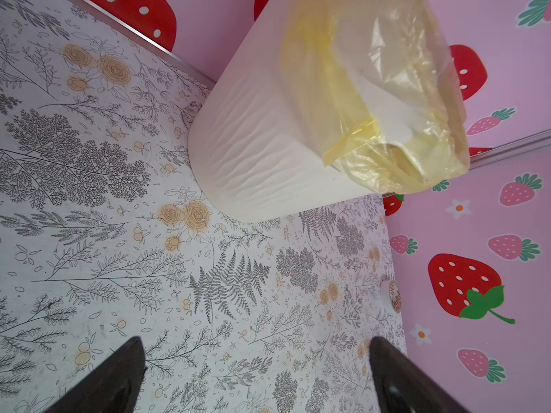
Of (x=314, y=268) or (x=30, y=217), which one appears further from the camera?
(x=314, y=268)

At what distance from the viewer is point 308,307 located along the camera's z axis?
472 millimetres

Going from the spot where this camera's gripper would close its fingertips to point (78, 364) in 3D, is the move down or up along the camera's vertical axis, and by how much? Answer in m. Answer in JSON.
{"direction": "down", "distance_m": 0.097}

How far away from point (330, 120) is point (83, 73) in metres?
0.324

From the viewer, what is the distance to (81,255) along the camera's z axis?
0.240 metres

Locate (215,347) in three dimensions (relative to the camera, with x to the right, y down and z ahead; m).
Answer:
(-0.088, 0.189, 0.318)

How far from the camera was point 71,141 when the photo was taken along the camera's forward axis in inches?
10.28

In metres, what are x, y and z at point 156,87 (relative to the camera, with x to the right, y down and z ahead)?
(-0.188, -0.174, 0.359)

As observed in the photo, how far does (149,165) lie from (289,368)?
39.1 centimetres

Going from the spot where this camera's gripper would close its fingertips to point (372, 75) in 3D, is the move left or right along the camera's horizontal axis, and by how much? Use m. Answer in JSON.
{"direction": "right", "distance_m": 0.071}

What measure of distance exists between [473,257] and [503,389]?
1.049 ft

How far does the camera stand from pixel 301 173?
24.9cm

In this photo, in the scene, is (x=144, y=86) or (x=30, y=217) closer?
(x=30, y=217)

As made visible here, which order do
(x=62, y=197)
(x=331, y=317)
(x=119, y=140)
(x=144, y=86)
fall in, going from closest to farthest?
(x=62, y=197), (x=119, y=140), (x=144, y=86), (x=331, y=317)

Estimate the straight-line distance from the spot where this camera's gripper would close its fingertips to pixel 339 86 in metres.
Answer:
0.170

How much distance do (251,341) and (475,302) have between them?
0.707 m

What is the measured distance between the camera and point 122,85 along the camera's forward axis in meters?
0.321

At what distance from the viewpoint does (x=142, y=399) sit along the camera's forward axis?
24.5 cm

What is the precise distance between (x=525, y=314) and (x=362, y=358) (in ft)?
1.462

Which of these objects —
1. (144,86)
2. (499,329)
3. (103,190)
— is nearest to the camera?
(103,190)

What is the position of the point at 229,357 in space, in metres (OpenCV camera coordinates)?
(-0.069, 0.210, 0.329)

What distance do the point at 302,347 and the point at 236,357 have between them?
0.505ft

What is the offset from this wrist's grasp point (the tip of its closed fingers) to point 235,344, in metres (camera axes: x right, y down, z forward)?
(-0.054, 0.142, 0.249)

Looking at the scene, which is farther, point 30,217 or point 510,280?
point 510,280

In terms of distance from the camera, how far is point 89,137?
276 millimetres

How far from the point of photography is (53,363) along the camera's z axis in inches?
8.01

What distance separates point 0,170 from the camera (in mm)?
213
